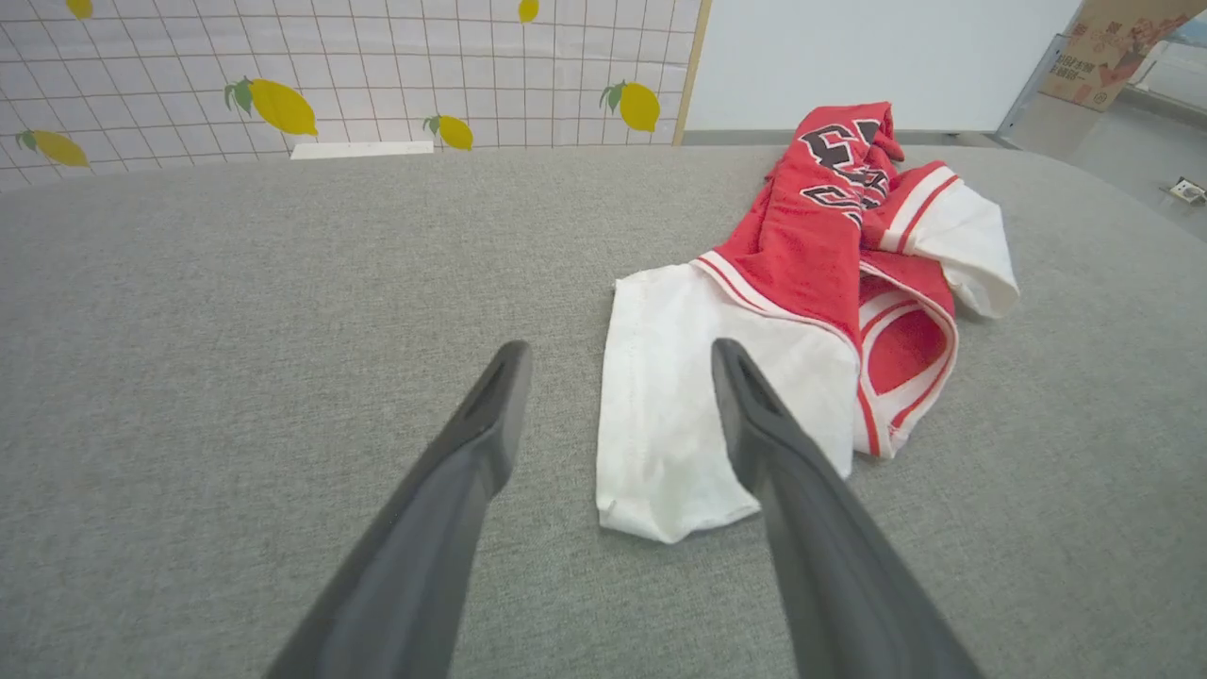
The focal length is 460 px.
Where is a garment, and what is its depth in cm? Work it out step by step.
Pixel: (815, 331)
Edges: (703, 255), (877, 456)
Span in pixels = sqrt((877 - 703)^2 + (456 - 255)^2) = 266 px
Real span: about 11.4 cm
Depth = focal length * real span / span in pixels = 460 * 11.4 / 266 = 19.7 cm
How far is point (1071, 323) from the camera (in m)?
0.268
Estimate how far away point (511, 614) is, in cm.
13.4
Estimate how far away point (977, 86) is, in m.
1.135
